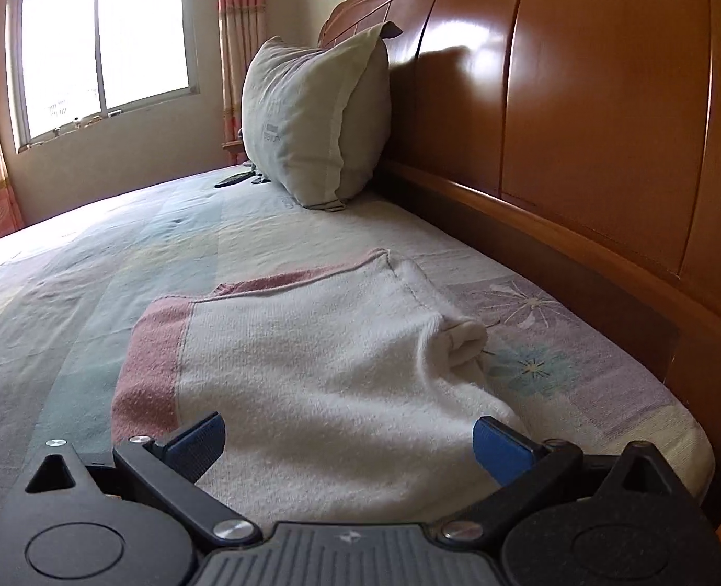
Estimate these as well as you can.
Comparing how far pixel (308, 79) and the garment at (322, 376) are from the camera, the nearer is the garment at (322, 376).
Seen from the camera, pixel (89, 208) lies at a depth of 1.161 meters.
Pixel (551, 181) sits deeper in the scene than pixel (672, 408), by 0.144 meters.
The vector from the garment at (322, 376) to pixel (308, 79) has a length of 0.583 meters.
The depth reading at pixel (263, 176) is 1.056 meters.
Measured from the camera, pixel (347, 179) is 0.655 meters away.
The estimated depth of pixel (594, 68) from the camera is 0.257 meters.
